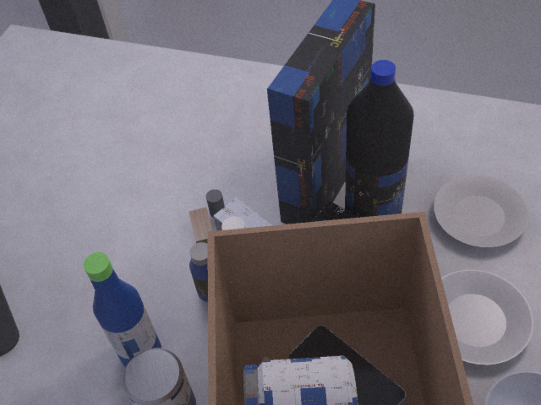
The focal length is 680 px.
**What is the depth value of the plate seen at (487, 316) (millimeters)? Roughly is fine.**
961

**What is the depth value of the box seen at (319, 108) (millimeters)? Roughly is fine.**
892

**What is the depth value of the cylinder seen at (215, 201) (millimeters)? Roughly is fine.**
1075

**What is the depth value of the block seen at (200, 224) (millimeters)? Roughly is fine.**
1068

